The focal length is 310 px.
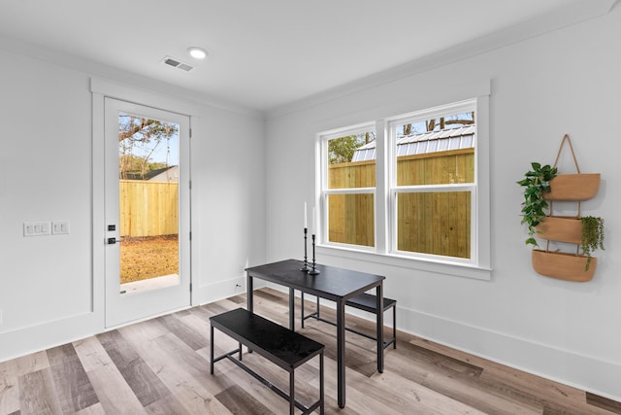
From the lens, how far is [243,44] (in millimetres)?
2518

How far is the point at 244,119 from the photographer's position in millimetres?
4184

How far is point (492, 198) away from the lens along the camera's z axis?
2455 millimetres

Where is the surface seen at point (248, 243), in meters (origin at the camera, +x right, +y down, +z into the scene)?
(-0.86, 0.50, 4.27)

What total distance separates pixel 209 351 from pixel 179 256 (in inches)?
51.3

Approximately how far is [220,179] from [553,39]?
3.47 meters

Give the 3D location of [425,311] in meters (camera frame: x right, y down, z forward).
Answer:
(1.06, 0.96, 2.83)

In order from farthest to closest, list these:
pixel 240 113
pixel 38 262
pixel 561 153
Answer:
pixel 240 113 → pixel 38 262 → pixel 561 153

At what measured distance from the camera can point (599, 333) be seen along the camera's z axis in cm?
204

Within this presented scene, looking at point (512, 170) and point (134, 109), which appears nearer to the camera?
point (512, 170)

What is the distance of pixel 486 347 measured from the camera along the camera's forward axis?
2.47m

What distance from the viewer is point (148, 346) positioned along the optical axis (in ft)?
8.84

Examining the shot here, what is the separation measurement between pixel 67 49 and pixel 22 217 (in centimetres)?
145

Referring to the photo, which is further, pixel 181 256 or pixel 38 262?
pixel 181 256

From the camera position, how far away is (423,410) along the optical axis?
1.87 meters

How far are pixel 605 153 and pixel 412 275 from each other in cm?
166

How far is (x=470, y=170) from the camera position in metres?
2.69

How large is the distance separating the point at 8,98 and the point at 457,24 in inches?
139

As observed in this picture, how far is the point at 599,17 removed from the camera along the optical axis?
201cm

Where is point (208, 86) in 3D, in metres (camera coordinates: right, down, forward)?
(-1.15, -1.35, 3.43)

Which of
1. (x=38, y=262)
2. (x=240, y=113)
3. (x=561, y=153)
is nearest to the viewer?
(x=561, y=153)

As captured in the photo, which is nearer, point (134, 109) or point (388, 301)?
point (388, 301)

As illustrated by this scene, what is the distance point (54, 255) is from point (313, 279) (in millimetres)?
2303
